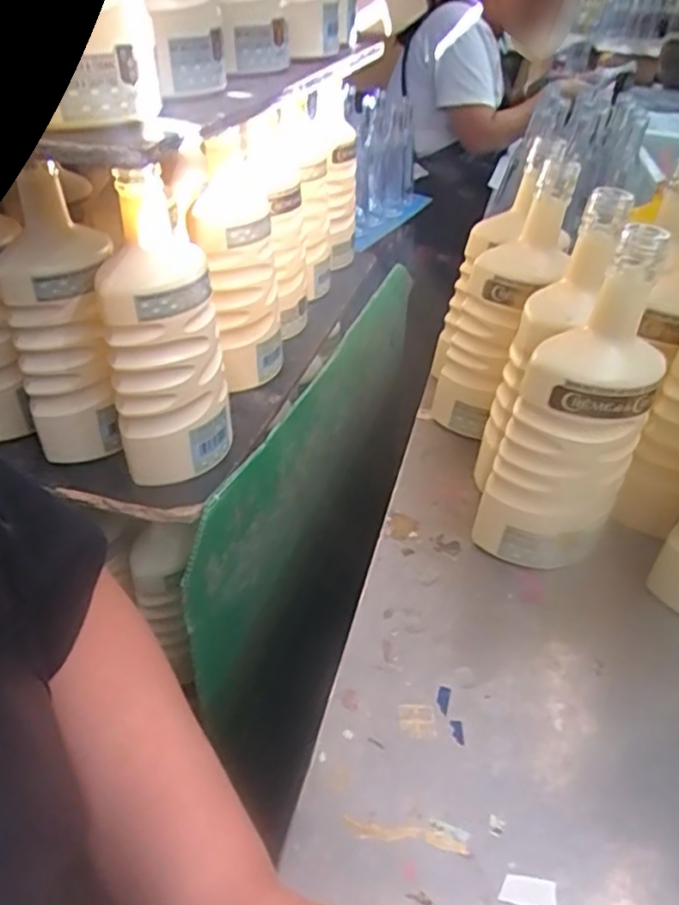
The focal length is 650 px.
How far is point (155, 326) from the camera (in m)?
0.45
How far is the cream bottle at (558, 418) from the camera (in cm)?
45.7
